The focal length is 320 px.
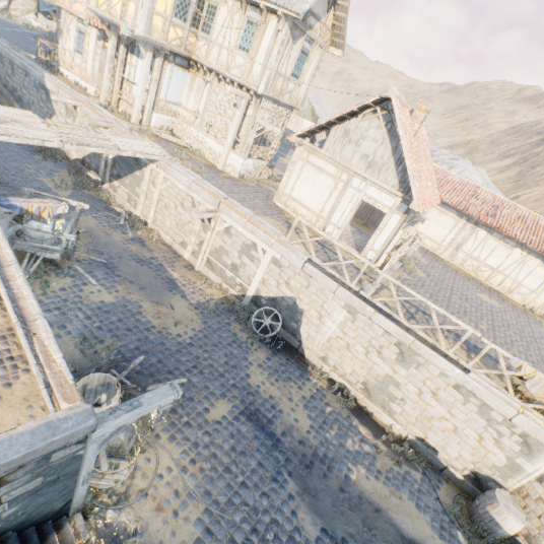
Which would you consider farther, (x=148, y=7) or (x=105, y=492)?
(x=148, y=7)

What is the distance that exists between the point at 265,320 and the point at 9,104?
2107 cm

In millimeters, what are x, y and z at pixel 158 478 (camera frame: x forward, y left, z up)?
(7029, 2507, -4562)

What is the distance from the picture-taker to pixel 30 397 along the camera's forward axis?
4229 millimetres

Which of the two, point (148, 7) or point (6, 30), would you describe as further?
point (6, 30)

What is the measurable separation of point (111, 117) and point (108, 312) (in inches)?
428

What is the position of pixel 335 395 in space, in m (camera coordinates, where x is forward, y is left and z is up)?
(11.56, -2.23, -4.38)

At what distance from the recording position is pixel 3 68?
1949 cm

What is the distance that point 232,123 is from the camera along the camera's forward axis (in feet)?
51.7

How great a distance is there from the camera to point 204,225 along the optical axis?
13853 mm

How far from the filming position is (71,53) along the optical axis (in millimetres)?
18833

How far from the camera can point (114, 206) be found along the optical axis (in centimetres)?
1559

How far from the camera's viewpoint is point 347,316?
1136 cm

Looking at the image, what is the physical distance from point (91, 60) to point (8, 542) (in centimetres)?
2177

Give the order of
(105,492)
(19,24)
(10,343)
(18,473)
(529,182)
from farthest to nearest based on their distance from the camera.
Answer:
(529,182) > (19,24) > (105,492) > (10,343) > (18,473)

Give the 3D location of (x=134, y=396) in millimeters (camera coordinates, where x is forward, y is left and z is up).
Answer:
(8327, 3606, -3252)

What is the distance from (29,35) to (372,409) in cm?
3688

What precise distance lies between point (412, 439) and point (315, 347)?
4.35 meters

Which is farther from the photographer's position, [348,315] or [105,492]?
[348,315]

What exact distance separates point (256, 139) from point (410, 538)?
16.5 m

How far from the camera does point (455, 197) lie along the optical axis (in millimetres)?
20124

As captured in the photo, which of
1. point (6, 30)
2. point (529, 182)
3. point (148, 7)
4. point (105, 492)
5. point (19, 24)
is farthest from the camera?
point (529, 182)

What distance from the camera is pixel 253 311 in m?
13.3
